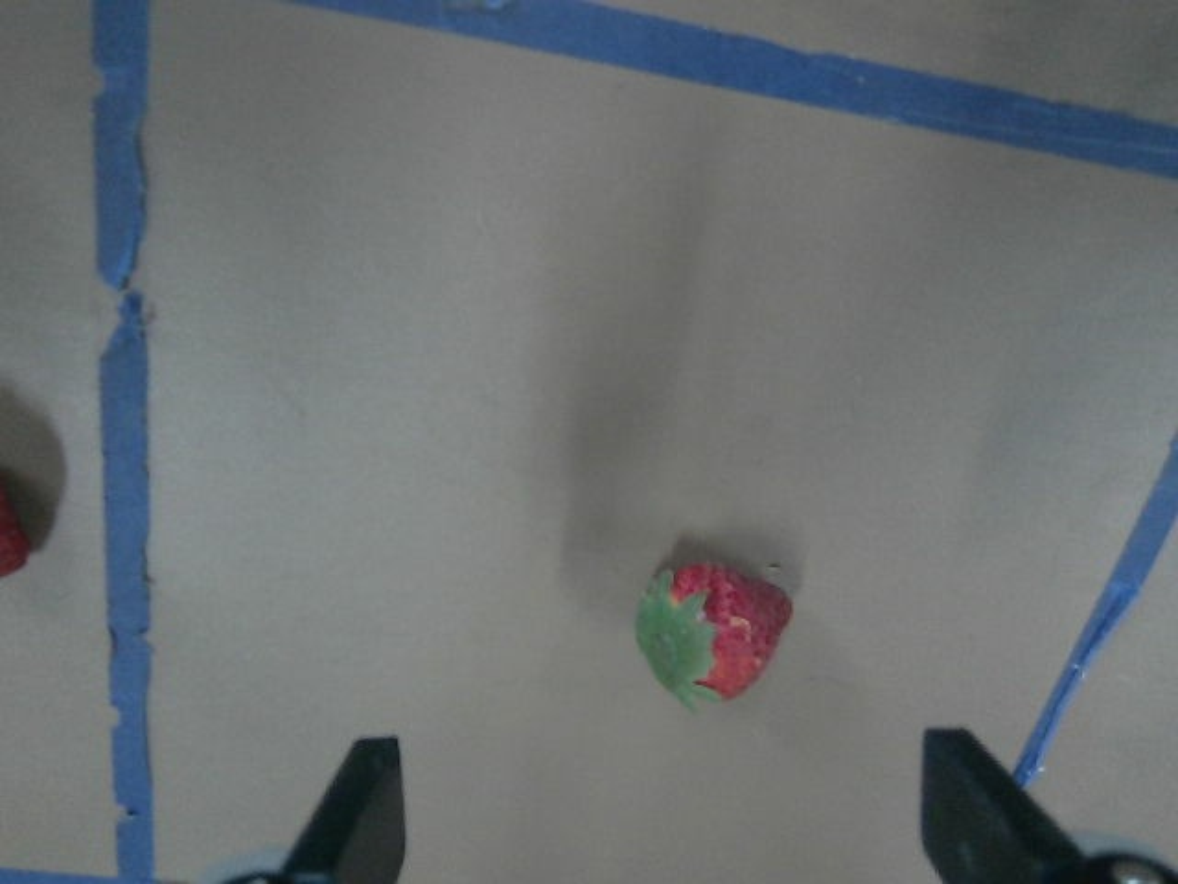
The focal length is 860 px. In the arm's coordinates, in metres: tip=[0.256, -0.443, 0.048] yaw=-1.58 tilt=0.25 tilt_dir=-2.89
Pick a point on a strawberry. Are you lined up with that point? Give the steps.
Strawberry: at (713, 621)
Going straight down, the gripper lands at: (633, 636)
Offset right in the image ~ 0.016 m
Offset up in the image ~ 0.010 m
Image right, in the arm's axes = (cos(yaw), sin(yaw)) = (cos(-1.58), sin(-1.58)) = (-0.009, -1.000)
Image up, in the arm's axes = (-sin(yaw), cos(yaw)) = (1.000, -0.009)
Move = offset right * image right + offset up * image up = 0.016 * (-0.009, -1.000) + 0.010 * (1.000, -0.009) = (0.010, -0.016) m
Goal = tip + move = (0.256, -0.443) + (0.010, -0.016) = (0.266, -0.459) m
Length of the move = sqrt(0.010**2 + (-0.016)**2) = 0.019 m
Lined up (within 0.02 m)? 0.019 < 0.02, so yes
